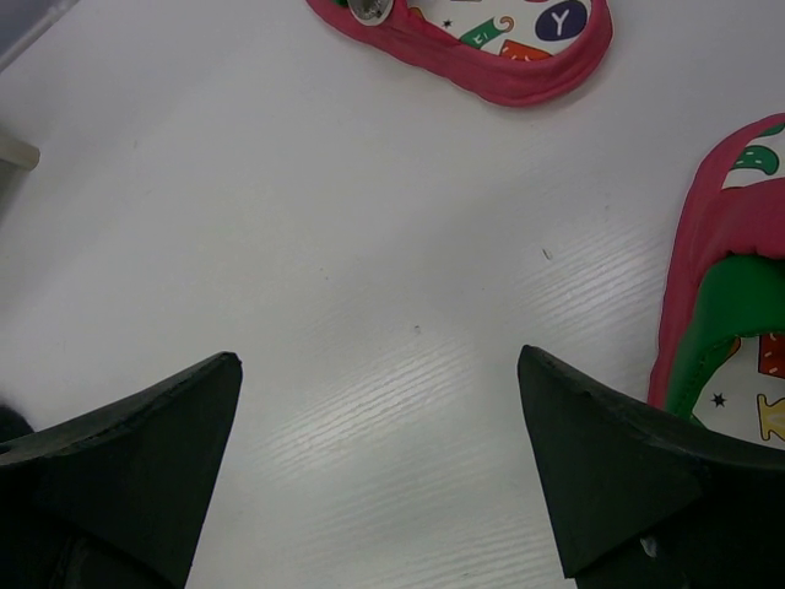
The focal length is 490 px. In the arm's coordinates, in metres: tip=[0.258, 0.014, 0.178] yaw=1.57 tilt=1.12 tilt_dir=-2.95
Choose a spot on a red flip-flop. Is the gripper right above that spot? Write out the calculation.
Red flip-flop: pixel (521, 54)
Spot straight below the gripper: (483, 378)
Gap right in the picture ~ 0.040 m
Gap up in the picture ~ 0.176 m
Picture right, in the arm's axes = (cos(yaw), sin(yaw)) = (cos(1.57), sin(1.57)) = (0.001, 1.000)
Picture up, in the arm's axes = (-sin(yaw), cos(yaw)) = (-1.000, 0.001)
Move = gap right * picture right + gap up * picture up = 0.040 * (0.001, 1.000) + 0.176 * (-1.000, 0.001) = (-0.176, 0.040) m
New position = tip + move = (0.258, 0.014) + (-0.176, 0.040) = (0.082, 0.054) m
Distance to move = sqrt((-0.176)**2 + 0.040**2) = 0.180 m
Lined up (within 0.02 m)? 0.180 >= 0.02, so no
